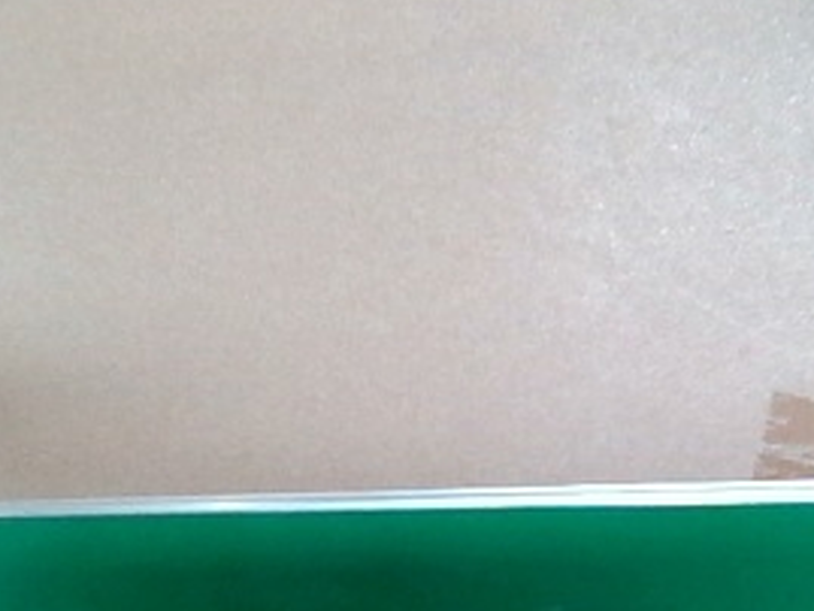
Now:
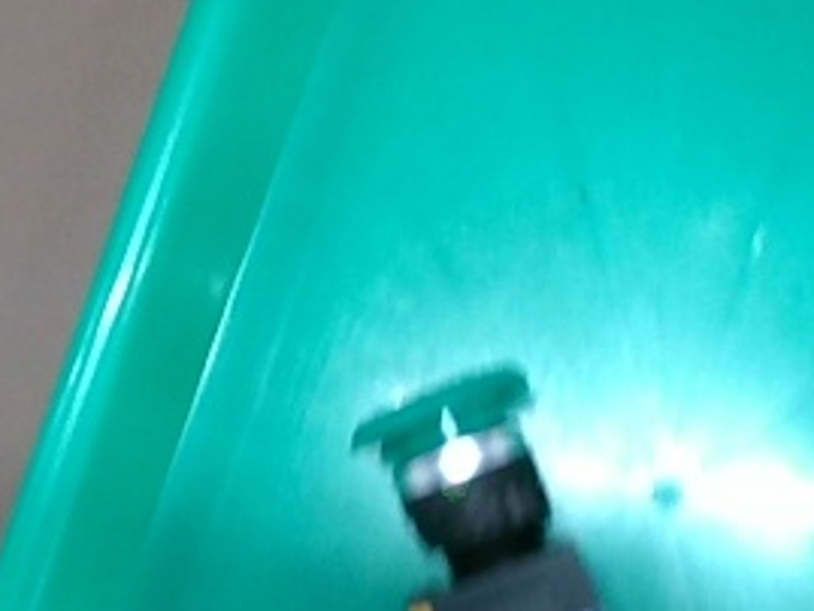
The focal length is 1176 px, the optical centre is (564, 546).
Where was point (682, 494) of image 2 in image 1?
out of view
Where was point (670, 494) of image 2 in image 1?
out of view
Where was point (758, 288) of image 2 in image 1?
out of view
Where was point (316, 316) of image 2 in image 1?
out of view
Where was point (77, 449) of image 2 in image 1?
out of view
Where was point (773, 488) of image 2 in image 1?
out of view
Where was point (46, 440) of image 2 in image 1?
out of view
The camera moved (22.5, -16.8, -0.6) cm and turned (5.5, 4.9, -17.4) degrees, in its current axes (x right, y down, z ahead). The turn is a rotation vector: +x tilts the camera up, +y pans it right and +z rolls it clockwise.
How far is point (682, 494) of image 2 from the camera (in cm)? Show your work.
Match in image 1: out of view, so can't triangulate
Depth ≈ 25.9 cm
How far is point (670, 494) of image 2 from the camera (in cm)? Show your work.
Match in image 1: out of view, so can't triangulate
Depth ≈ 25.9 cm
